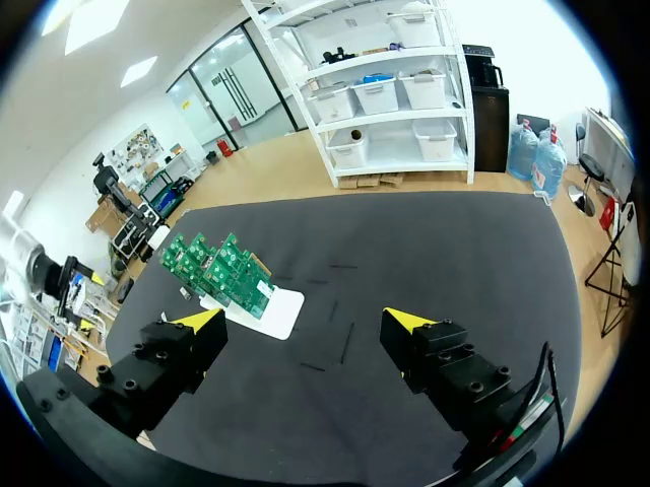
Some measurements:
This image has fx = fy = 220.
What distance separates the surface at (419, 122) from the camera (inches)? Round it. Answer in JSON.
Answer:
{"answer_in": 51}
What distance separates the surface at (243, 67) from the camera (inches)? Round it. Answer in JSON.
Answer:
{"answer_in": 105}
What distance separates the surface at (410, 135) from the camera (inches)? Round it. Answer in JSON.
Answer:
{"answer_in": 63}
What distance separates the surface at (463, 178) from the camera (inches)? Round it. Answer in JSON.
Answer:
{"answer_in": 51}
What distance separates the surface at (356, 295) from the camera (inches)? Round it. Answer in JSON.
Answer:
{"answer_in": 11}
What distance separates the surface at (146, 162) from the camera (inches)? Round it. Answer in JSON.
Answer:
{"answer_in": 132}
